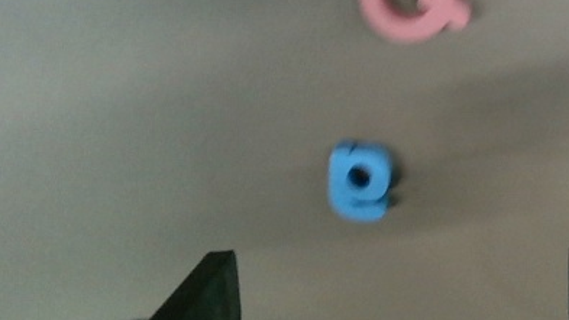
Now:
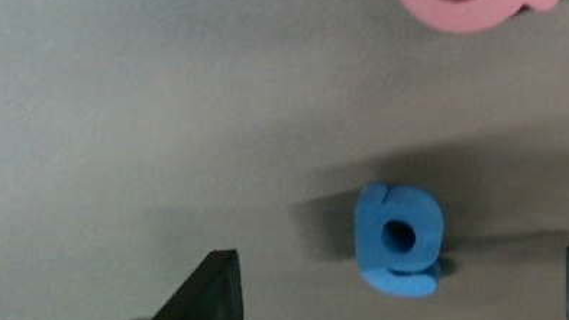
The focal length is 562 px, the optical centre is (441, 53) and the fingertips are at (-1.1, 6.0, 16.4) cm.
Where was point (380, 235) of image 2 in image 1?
[346, 178]
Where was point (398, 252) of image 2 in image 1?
[358, 189]
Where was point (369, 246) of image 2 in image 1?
[337, 185]
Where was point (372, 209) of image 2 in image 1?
[341, 159]
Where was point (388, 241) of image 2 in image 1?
[351, 181]
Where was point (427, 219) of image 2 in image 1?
[380, 165]
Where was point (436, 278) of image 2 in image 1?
[386, 206]
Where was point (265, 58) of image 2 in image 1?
[261, 50]
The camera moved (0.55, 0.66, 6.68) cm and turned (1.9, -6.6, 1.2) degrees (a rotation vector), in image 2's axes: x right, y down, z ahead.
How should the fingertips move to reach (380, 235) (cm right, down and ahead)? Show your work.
In image 1: (346, 178)
Lens distortion: small
Corrected for the turn = (346, 178) rotated by (-1.9, 6.6, -1.2) degrees = (414, 197)
Parallax in y = 197 - 235 = -38 px
Pixels from centre = 197 - 53 = 144 px
Depth = (focal length × move down - pixels from centre × move ahead) / parallax = (562 × 0.66 - 144 × 6.68) / (-38) = (370.92 - 961.92) / (-38) = -591 / (-38) = 15.6 cm
Right of the camera = (x - centre x) × depth / focal length = (380 - 441) × 15.6 / 562 = -1.7 cm
Down from the camera = (y - centre y) × depth / focal length = (235 - 53) × 15.6 / 562 = 5.1 cm
Offset = (right, down, depth) - fingertips = (-1.7, 5.1, 15.6) - (-1.1, 6.0, 16.4) = (-0.6, -0.9, -0.8) cm
Is that point where the fingertips would close? yes
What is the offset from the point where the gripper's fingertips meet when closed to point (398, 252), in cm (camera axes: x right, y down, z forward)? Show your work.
In image 1: (358, 189)
Lens distortion: small
Corrected for the turn = (358, 189) rotated by (-1.9, 6.6, -1.2) degrees = (426, 208)
Parallax in y = 208 - 252 = -44 px
Pixels from centre = 208 - 53 = 155 px
Depth = (focal length × move down - pixels from centre × move ahead) / parallax = (562 × 0.66 - 155 × 6.68) / (-44) = (370.92 - 1035.4) / (-44) = -664.48 / (-44) = 15.1 cm
Right of the camera = (x - centre x) × depth / focal length = (398 - 441) × 15.1 / 562 = -1.2 cm
Down from the camera = (y - centre y) × depth / focal length = (252 - 53) × 15.1 / 562 = 5.3 cm
Offset = (right, down, depth) - fingertips = (-1.2, 5.3, 15.1) - (-1.1, 6.0, 16.4) = (-0.1, -0.7, -1.3) cm
Is that point where the fingertips would close? yes
